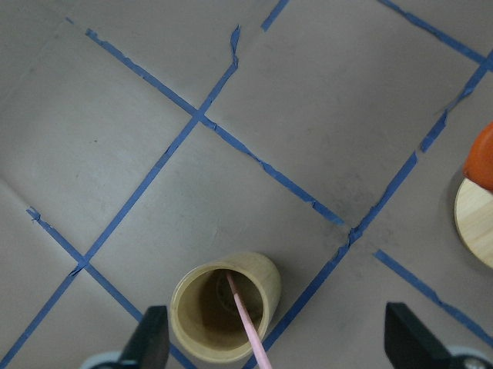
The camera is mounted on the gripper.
1. lateral delta fingertips to the pale-pink chopstick
Round it.
left 1 centimeter
2. Question for the scene: gripper goes 9.8 centimeters ahead in its facing direction — is the pale-pink chopstick still beyond it? (yes/no)
yes
3. by how far is the pale-pink chopstick above or below the gripper axis in the wrist cam image
Round it.
down 7 centimeters
